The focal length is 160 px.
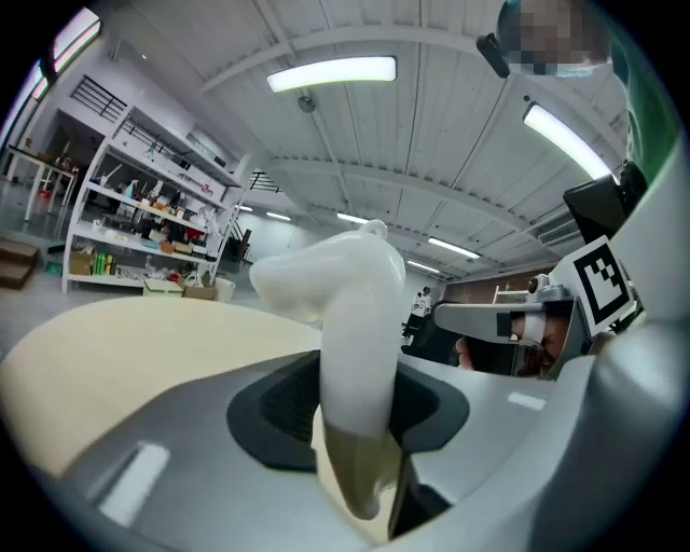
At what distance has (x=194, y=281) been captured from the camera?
1586 mm

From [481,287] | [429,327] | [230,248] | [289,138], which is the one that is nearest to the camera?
[429,327]

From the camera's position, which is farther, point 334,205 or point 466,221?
point 334,205

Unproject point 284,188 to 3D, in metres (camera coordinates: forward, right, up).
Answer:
(3.420, -1.359, 1.953)

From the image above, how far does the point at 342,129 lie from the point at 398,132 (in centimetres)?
73.4

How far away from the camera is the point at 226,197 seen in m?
2.224

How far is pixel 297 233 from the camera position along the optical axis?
529.6cm

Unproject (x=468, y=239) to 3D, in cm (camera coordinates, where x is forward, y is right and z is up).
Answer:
(314.3, 288.1, 73.4)

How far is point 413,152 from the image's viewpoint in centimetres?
171.3

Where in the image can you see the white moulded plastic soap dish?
(347, 306)

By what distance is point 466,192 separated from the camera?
192.7cm

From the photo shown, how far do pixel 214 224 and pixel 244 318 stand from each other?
6.589ft

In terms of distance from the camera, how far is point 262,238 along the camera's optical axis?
5.459 metres

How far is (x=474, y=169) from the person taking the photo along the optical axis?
1491mm

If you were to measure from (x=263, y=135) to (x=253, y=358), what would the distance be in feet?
10.754

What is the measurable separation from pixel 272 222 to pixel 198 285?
4.330 meters

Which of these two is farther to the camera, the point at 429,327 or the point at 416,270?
the point at 416,270

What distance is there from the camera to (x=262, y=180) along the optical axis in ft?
17.290
